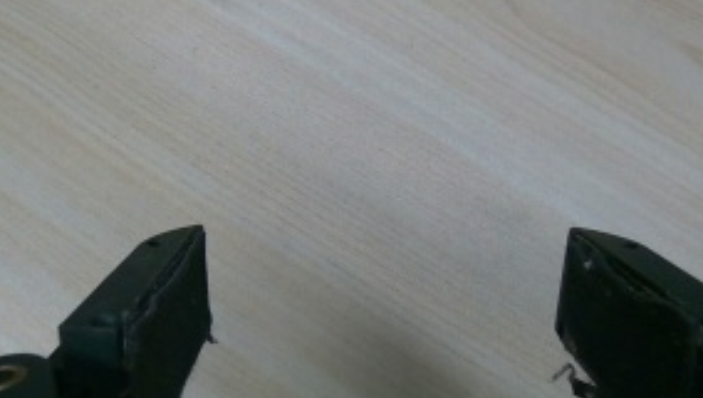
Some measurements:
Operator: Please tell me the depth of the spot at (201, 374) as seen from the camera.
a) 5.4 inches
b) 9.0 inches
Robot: a)
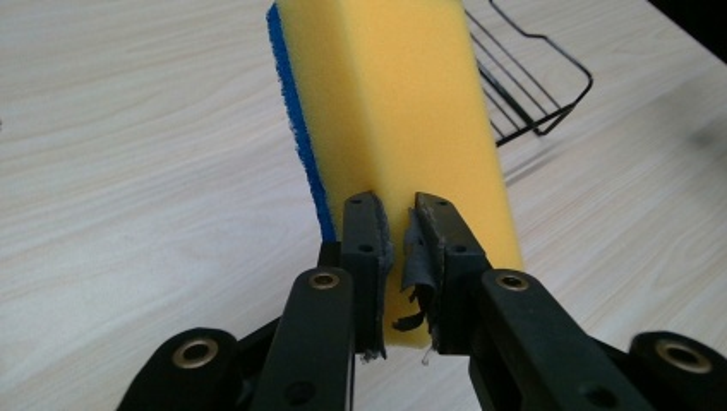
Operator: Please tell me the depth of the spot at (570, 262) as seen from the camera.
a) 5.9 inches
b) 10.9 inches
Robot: b)
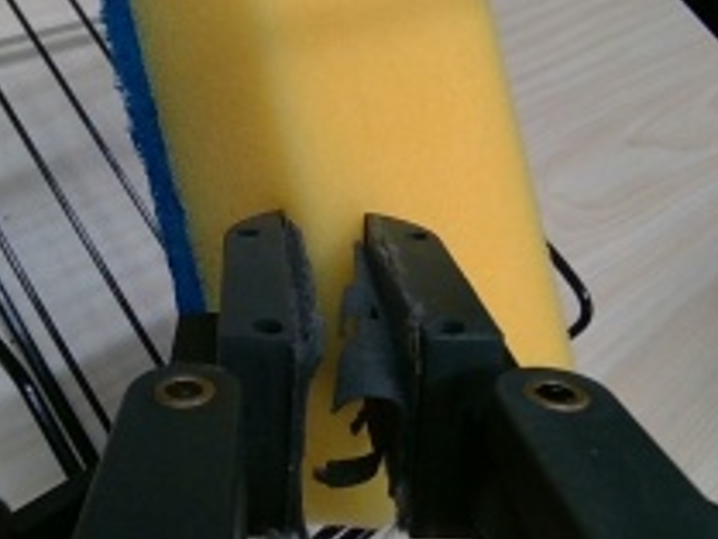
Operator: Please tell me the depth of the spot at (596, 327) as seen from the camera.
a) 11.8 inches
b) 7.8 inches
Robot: a)
